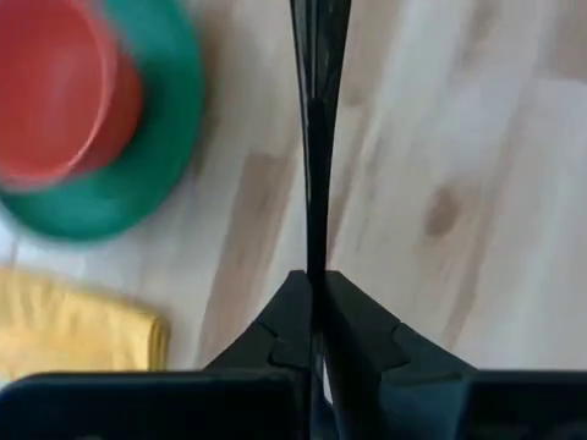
If you measured straight from point <169, 260> to point <568, 152> with a ruler, what would you get? (Unit: mm)
Answer: 287 millimetres
Which of these is closer to the viewer: point <362, 342> or point <483, 202>?
Answer: Point <362, 342>
What depth does the camera see point <14, 287> at? (Unit: mm)
Answer: 370 millimetres
Tell me how far into the scene point <169, 260> sits, measured from the camera. (Unit: mm)
Answer: 323 millimetres
Point <297, 240> to point <264, 84>, how far? (Unit: mm)
Answer: 119 millimetres
How far into the scene is point <568, 152>, counting from the camera? (Unit: mm)
Answer: 232 millimetres
Is point <297, 240> more distant from the camera than 100 millimetres?
Answer: Yes
Need depth of point <264, 84> from the camera. (Unit: mm)
Answer: 296 millimetres
